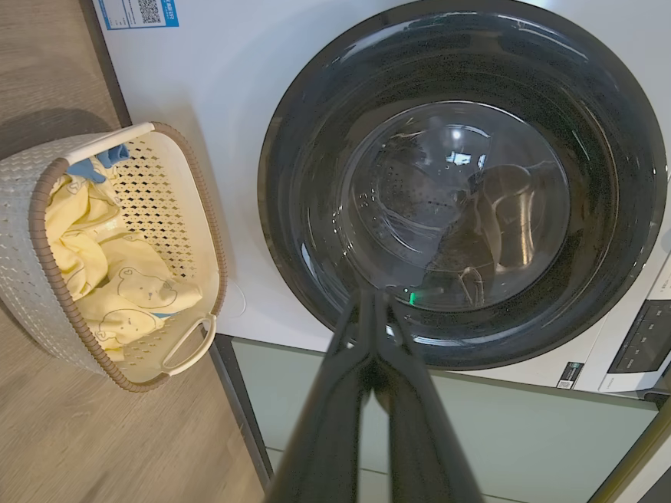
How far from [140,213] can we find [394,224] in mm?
357

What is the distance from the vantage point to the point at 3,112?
438mm

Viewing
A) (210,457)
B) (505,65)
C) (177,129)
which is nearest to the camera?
(505,65)

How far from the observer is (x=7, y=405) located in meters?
0.471

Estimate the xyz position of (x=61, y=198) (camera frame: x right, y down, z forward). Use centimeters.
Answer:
(-30.3, -5.8, 44.1)

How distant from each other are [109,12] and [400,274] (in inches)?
19.56

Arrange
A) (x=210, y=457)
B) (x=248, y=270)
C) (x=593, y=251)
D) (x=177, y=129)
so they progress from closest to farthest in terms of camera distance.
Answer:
(x=593, y=251), (x=177, y=129), (x=248, y=270), (x=210, y=457)

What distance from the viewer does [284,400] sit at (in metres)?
0.816

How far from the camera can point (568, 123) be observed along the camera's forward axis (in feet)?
1.186

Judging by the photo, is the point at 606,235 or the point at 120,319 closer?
the point at 606,235

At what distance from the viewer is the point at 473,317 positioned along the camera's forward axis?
1.727 feet

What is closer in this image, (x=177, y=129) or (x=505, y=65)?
(x=505, y=65)

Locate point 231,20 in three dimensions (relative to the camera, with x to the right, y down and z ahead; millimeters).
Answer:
(-113, -254, 419)

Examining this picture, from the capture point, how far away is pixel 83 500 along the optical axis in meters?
0.587

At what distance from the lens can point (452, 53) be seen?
1.165ft

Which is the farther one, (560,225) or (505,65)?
(560,225)

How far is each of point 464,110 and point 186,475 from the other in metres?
0.911

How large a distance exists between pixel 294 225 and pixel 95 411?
42.1cm

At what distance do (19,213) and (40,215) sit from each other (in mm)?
15

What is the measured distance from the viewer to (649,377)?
0.532 meters

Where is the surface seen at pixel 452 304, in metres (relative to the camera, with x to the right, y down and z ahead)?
(0.171, 0.079, 0.541)

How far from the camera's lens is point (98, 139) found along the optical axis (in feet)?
1.251

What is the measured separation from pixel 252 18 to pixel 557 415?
2.466 ft
